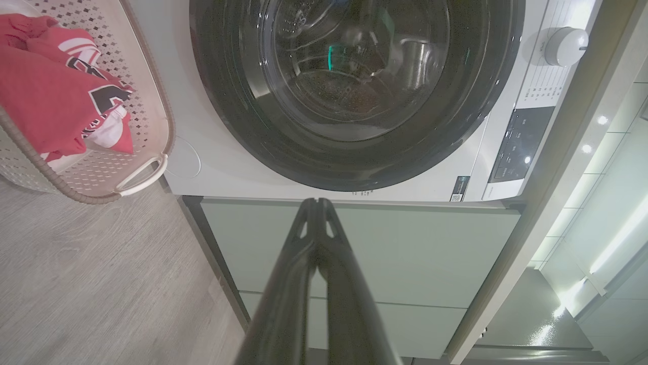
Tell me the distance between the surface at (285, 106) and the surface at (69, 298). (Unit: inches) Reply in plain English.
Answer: It comes to 20.7 inches.
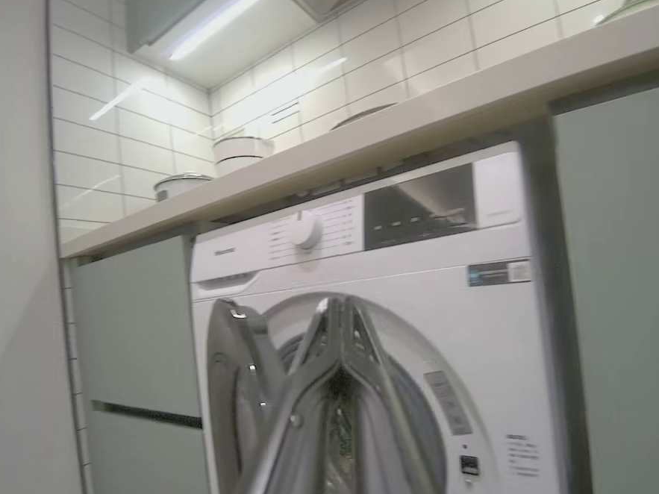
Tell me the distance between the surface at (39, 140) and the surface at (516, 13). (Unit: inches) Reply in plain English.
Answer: It comes to 59.2 inches.
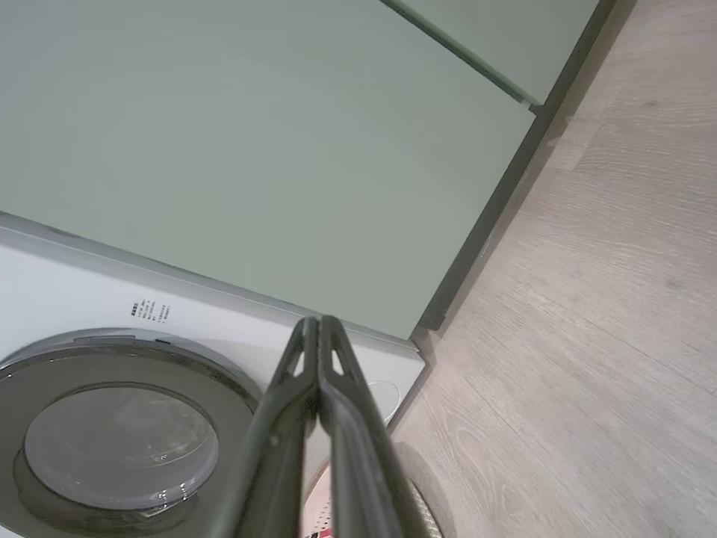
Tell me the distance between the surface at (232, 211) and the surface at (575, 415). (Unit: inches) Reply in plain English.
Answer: It comes to 20.7 inches.
